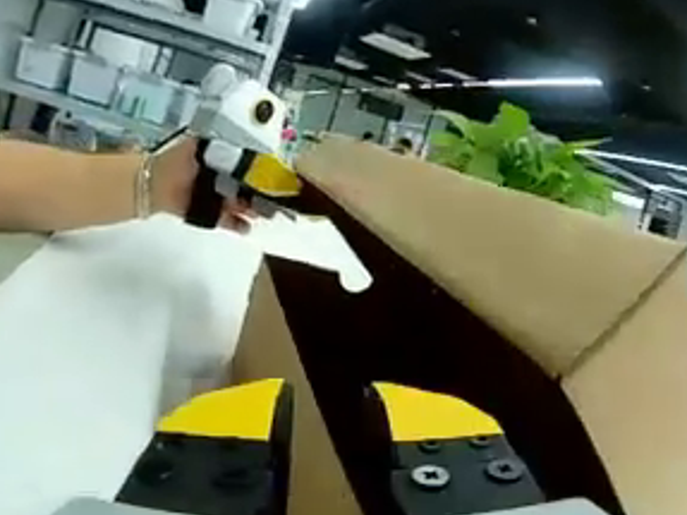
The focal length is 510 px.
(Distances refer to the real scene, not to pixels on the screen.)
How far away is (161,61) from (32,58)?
237.0 centimetres

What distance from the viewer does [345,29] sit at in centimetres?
512.7

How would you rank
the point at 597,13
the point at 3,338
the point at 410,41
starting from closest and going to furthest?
the point at 3,338, the point at 597,13, the point at 410,41

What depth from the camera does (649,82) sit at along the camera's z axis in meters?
4.099

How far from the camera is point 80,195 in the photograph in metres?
0.435

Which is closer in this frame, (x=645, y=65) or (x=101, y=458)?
(x=101, y=458)

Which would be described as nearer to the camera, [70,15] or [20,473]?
[20,473]

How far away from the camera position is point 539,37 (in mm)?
4240

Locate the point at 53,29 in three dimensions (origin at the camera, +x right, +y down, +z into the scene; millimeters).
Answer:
(-1862, -1386, 2592)

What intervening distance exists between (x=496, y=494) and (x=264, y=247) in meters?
0.692

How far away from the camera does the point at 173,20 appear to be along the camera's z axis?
2269mm

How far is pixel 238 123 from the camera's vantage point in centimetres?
43.5

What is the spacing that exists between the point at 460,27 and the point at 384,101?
1228 millimetres

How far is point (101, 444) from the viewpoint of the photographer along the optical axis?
0.238 m

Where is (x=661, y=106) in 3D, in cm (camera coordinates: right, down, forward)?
(349.1, -143.6, 450.1)

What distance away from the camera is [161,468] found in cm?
7.7

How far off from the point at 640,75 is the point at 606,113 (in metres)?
1.117

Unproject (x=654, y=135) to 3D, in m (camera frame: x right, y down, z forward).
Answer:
(3.596, -1.207, 4.868)

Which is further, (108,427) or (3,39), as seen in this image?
(3,39)

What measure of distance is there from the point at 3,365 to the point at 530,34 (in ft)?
16.323

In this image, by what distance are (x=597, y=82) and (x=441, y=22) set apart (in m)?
1.844

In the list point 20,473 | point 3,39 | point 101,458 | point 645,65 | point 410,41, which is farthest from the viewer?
point 410,41

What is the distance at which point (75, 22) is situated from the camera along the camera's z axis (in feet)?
9.554
